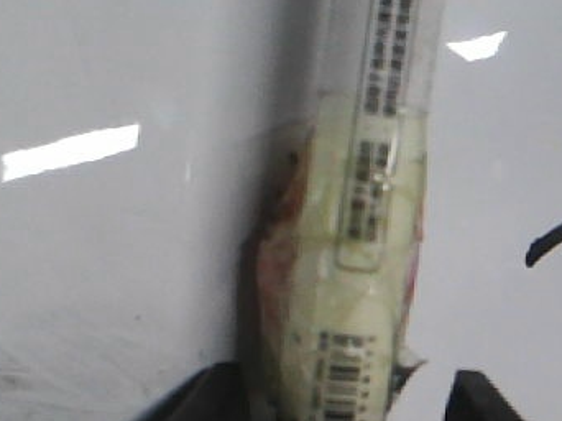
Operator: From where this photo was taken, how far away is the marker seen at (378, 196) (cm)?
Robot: 9.5 cm.
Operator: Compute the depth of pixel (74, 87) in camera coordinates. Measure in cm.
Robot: 9.5 cm.
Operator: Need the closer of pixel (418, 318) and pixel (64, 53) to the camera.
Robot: Pixel (64, 53).
